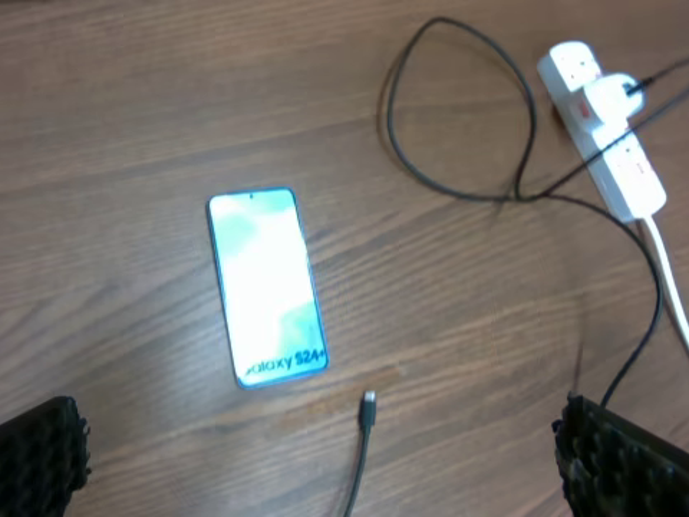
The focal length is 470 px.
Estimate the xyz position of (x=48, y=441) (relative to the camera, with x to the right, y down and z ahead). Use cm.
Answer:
(-5.4, 3.3, 8.1)

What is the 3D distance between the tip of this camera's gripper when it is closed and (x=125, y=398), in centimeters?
29.2

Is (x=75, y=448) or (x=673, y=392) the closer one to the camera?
(x=75, y=448)

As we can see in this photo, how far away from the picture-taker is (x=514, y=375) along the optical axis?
44.7cm

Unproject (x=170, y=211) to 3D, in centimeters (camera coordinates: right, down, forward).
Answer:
(-14.4, -3.8, 37.4)

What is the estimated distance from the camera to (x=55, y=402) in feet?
0.281

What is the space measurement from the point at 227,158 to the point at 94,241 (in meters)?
0.130

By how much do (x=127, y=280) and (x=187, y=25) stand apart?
0.242 metres

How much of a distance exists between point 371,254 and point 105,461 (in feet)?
0.875

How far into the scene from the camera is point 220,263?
0.371 metres

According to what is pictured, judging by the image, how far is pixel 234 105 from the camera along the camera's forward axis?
41.4cm

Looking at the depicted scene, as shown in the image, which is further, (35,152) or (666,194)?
(666,194)

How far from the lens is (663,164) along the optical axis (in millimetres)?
579

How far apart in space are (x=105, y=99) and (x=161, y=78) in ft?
0.169

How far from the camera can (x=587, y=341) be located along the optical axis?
48.4cm

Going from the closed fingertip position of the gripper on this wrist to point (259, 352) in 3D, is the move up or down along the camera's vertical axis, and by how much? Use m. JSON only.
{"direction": "down", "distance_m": 0.041}

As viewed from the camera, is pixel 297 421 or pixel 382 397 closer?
pixel 297 421

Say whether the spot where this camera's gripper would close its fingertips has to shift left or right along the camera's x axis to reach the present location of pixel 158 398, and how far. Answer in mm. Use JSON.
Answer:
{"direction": "left", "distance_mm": 132}

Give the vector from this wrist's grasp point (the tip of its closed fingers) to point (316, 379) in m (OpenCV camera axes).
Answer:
(-0.015, 0.066, 0.289)

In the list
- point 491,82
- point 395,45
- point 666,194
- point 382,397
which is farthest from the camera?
point 666,194

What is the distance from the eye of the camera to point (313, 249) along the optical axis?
1.340 feet

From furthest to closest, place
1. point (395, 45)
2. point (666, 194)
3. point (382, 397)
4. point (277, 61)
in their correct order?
point (666, 194) > point (395, 45) > point (277, 61) > point (382, 397)

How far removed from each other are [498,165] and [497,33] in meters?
0.165

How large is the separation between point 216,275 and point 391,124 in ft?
0.737

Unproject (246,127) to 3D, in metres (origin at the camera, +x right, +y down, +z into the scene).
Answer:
(-0.089, -0.118, 0.413)

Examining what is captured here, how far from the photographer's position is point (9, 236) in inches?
12.99

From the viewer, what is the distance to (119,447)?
0.325 meters
